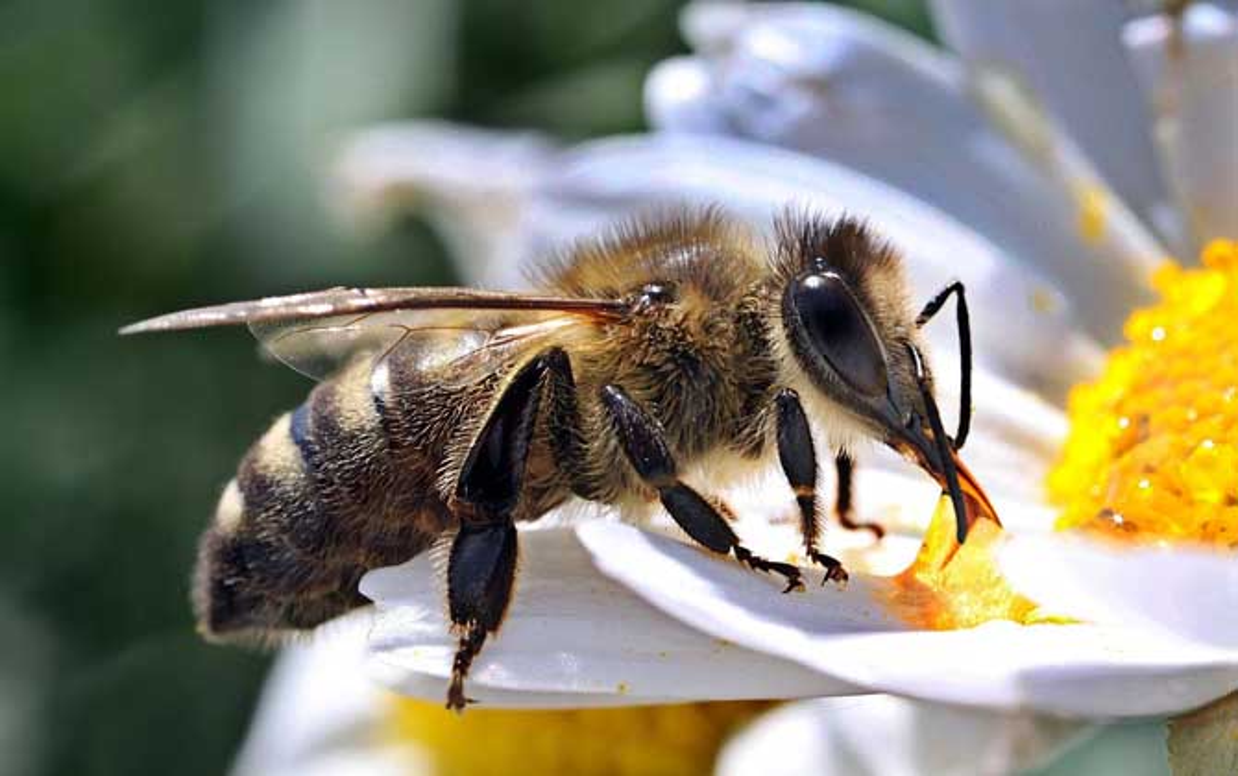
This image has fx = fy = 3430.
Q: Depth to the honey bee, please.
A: 6 centimetres.
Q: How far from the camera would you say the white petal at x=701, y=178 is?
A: 7 centimetres.
